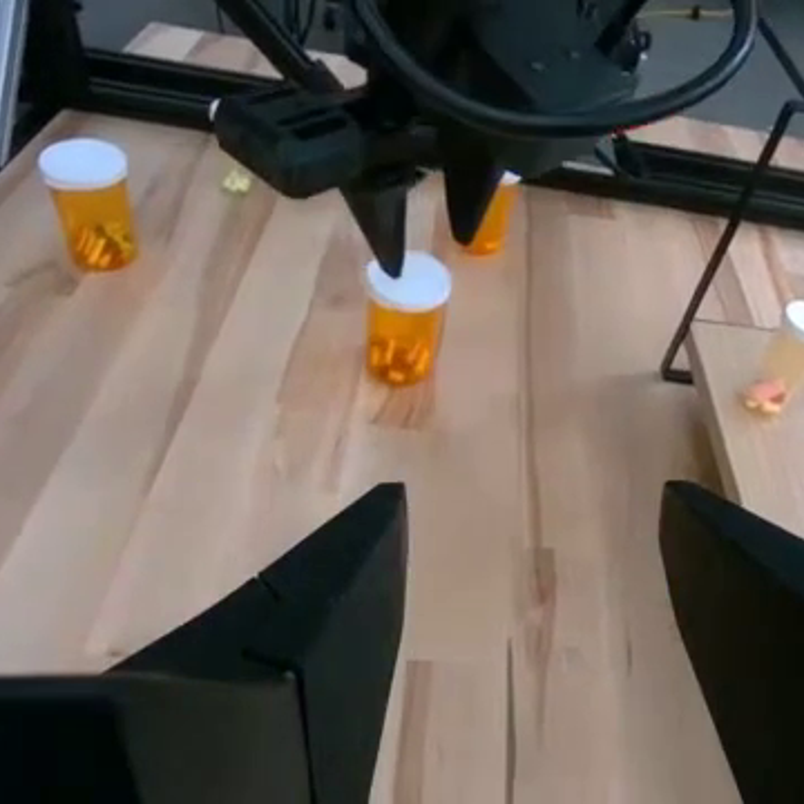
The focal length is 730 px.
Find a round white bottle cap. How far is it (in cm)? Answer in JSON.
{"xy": [414, 293], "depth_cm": 38.4}
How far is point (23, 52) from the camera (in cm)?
51.4
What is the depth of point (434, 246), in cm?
51.9
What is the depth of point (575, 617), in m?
0.34
